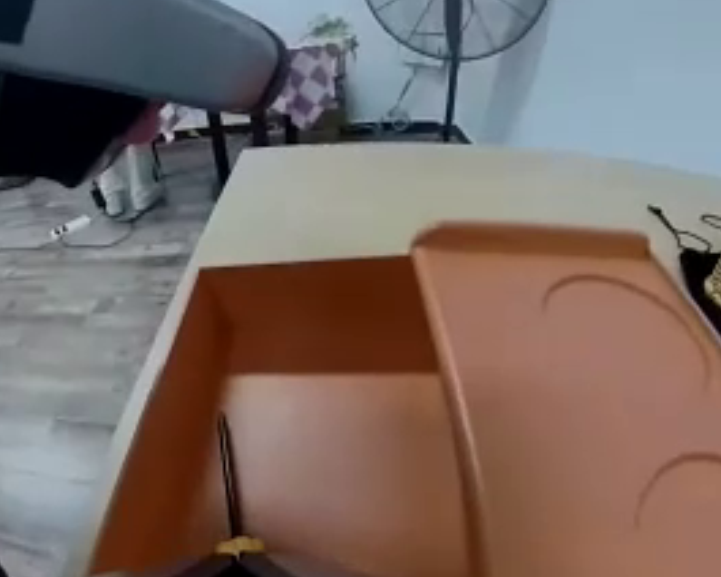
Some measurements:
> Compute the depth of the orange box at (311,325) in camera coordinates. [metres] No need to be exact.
0.25 metres
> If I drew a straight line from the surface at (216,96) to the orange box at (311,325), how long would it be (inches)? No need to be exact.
7 inches
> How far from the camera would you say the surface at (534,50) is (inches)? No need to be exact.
67 inches
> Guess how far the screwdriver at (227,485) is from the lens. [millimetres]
176 millimetres
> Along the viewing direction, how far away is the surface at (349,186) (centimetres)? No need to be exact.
45 centimetres
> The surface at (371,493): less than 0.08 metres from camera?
no
